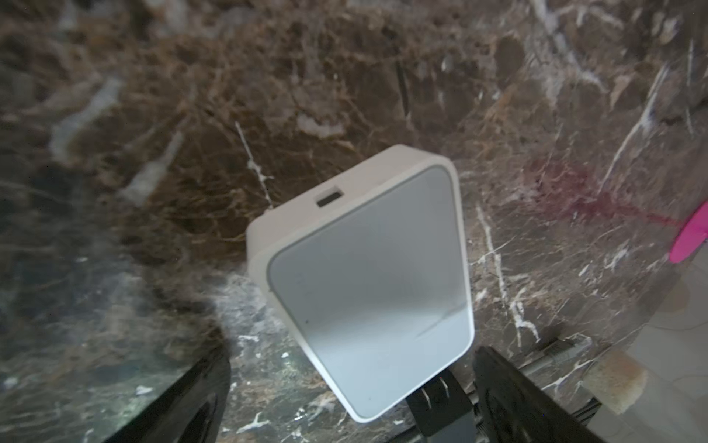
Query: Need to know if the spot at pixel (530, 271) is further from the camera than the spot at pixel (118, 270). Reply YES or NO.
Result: YES
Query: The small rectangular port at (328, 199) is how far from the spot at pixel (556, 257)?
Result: about 0.181 metres
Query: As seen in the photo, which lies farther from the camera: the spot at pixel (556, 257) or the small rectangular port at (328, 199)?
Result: the spot at pixel (556, 257)
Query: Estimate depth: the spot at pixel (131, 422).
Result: about 0.061 metres
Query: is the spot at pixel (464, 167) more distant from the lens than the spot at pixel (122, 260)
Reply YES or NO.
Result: YES
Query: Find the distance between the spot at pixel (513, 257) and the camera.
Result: about 0.151 metres
